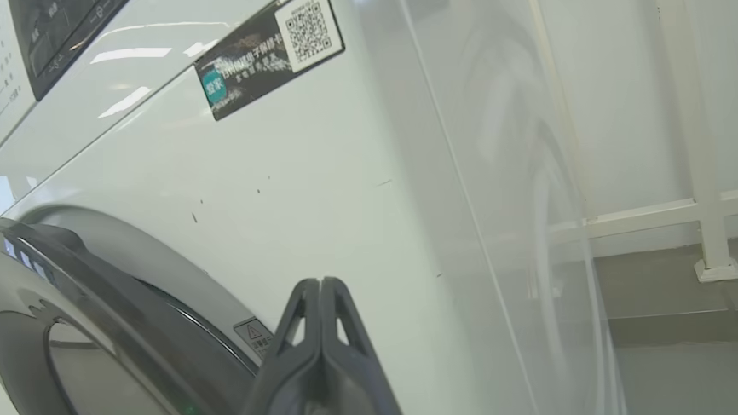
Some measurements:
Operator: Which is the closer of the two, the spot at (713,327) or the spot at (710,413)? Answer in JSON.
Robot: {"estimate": "spot at (710,413)"}
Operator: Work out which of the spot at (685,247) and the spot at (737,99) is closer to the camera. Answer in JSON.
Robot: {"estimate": "spot at (737,99)"}
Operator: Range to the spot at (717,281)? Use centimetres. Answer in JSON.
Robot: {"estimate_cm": 77.1}
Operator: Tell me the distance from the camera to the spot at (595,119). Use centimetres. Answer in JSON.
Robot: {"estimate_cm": 76.8}
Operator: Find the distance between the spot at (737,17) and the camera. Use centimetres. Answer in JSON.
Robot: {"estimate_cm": 67.1}
